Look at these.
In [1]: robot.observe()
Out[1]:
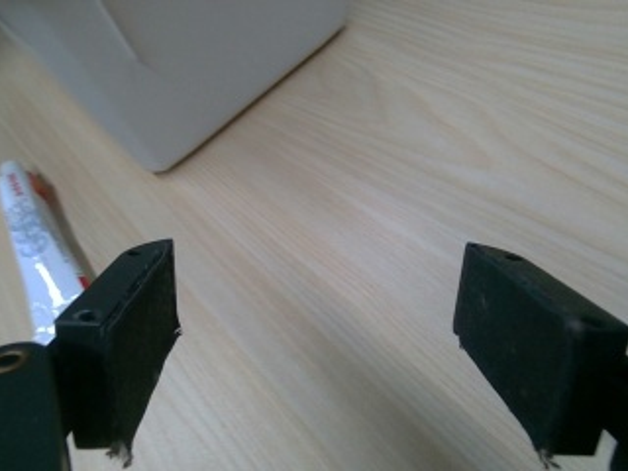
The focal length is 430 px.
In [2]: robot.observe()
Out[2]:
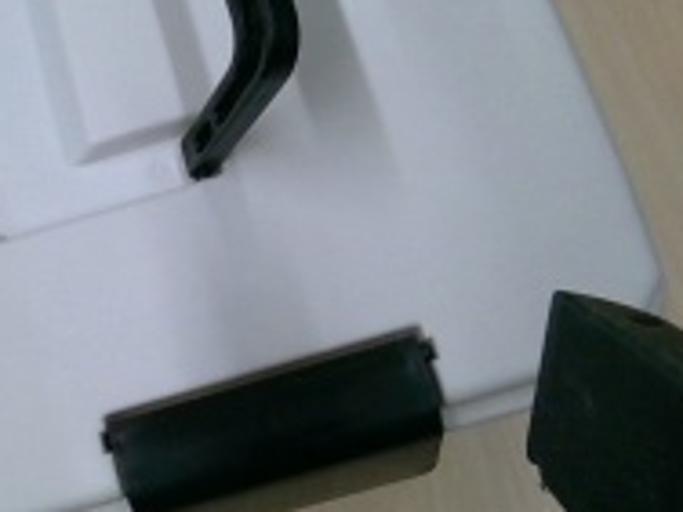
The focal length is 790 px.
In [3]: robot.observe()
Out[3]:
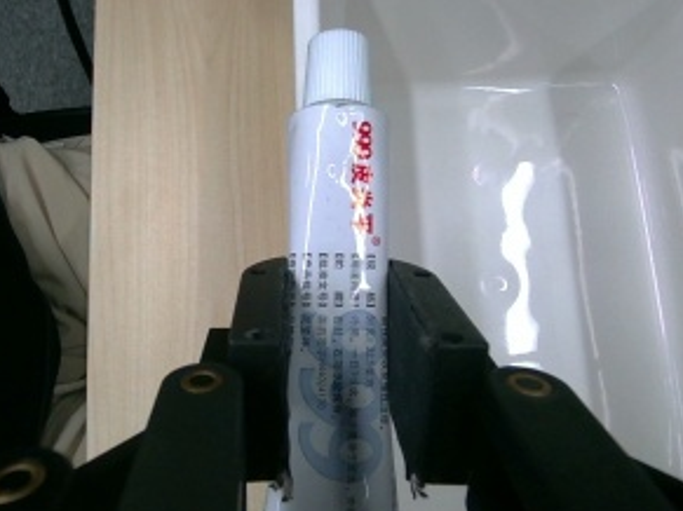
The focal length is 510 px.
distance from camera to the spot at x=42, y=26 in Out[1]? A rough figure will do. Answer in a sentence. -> As far as I can tell, the spot at x=42, y=26 in Out[1] is 15 centimeters from the camera.
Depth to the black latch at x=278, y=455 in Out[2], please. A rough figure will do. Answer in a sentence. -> The camera is separated from the black latch at x=278, y=455 in Out[2] by 16 centimeters.
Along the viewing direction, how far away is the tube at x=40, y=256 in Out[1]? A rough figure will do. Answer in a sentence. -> The tube at x=40, y=256 in Out[1] sits 20 centimeters from the camera.
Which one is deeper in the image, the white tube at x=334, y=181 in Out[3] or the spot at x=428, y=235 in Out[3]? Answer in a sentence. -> Of the spot at x=428, y=235 in Out[3] and the white tube at x=334, y=181 in Out[3], the more remote from the camera is the spot at x=428, y=235 in Out[3].
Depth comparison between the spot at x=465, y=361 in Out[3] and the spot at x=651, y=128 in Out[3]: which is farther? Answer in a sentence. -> Comparing how far the spot at x=465, y=361 in Out[3] and the spot at x=651, y=128 in Out[3] are from the camera, the farther is the spot at x=651, y=128 in Out[3].
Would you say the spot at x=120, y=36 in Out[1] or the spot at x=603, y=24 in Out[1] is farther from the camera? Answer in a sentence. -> Between the spot at x=120, y=36 in Out[1] and the spot at x=603, y=24 in Out[1], the one lying at greater depth is the spot at x=603, y=24 in Out[1].
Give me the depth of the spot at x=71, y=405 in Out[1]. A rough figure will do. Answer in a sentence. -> Looking through the camera, the spot at x=71, y=405 in Out[1] is about 6 centimeters away.
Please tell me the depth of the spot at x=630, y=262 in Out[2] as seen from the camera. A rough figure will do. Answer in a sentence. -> From the lens, the spot at x=630, y=262 in Out[2] is about 18 centimeters away.
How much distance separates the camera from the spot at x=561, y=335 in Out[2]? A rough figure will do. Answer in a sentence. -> Looking through the camera, the spot at x=561, y=335 in Out[2] is about 10 centimeters away.
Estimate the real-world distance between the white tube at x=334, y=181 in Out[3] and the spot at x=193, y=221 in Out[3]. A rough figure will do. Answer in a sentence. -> Measured in 3D, the distance from the white tube at x=334, y=181 in Out[3] to the spot at x=193, y=221 in Out[3] is 20 centimeters.
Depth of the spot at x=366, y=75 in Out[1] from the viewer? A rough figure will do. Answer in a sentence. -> Along the camera's viewing axis, the spot at x=366, y=75 in Out[1] is 24 centimeters out.
